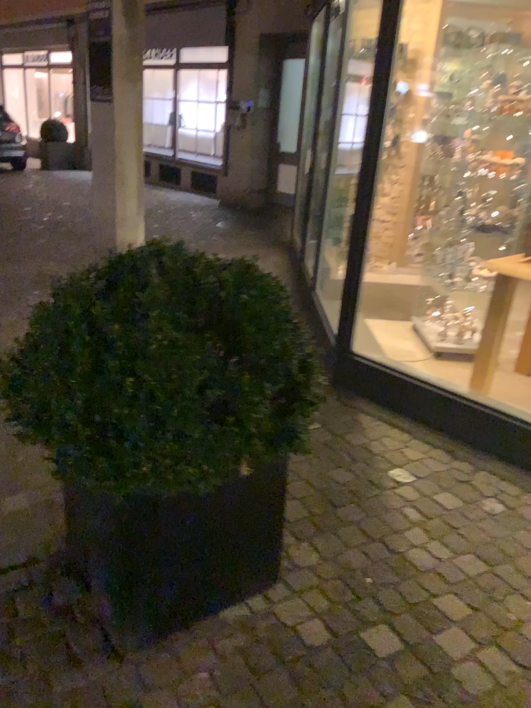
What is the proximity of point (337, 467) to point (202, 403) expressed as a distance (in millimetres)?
1226

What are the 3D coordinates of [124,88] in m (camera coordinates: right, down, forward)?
(-1.01, -1.86, 4.22)

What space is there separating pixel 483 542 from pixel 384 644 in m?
0.64

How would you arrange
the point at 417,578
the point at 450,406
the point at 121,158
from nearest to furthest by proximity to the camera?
the point at 417,578
the point at 450,406
the point at 121,158

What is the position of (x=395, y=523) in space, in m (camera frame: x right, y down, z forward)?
(0.48, 0.64, 2.14)

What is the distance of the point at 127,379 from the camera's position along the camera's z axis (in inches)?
49.1

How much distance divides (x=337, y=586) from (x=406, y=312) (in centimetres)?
303

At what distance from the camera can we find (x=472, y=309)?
3.99 meters

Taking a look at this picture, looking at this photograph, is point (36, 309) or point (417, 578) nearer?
point (36, 309)

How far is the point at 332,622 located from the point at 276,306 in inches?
36.5

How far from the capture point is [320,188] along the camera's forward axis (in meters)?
4.05

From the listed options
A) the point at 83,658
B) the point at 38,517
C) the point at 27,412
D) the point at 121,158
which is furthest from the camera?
the point at 121,158

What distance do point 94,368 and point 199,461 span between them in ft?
1.03

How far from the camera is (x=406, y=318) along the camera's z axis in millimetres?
4461

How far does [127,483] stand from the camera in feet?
4.25

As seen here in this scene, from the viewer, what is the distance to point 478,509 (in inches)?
88.2

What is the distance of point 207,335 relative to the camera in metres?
1.39

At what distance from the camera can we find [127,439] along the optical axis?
128cm

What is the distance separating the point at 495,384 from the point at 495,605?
1734mm

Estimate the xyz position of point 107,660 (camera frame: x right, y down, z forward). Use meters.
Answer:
(-0.41, 0.82, 1.53)

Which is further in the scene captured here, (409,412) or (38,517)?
(409,412)

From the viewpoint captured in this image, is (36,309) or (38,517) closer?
(36,309)

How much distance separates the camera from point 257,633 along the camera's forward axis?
163 cm
